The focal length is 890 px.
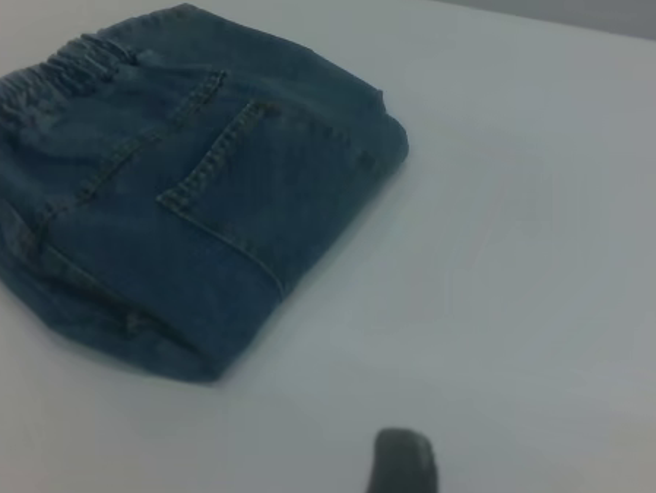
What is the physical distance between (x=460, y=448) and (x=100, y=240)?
23.6 centimetres

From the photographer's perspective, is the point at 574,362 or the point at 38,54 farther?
the point at 38,54

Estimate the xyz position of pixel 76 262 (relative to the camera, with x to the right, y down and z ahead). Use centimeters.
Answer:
(-14.4, 0.9, 50.9)

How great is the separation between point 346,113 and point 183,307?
0.672 feet

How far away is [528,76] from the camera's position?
697mm

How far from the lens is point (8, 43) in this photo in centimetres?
69.3

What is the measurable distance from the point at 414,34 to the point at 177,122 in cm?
23.7

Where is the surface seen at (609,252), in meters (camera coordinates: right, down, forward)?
(0.183, 0.004, 0.581)

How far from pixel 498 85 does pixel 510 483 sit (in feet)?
1.092

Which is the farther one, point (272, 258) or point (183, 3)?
point (183, 3)

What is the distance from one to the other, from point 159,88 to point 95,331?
0.198 m

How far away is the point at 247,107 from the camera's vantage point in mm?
597

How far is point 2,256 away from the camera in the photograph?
0.528 meters

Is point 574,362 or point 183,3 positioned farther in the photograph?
point 183,3

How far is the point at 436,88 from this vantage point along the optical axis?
683mm

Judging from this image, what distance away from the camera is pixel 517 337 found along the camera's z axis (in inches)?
20.94

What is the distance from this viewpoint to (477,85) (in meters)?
0.687

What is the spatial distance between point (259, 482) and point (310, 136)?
0.236 meters

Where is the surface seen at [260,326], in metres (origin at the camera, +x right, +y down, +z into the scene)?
(-0.038, 0.045, 0.498)

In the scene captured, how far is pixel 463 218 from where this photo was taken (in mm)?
593

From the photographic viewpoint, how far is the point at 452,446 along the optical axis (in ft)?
1.580
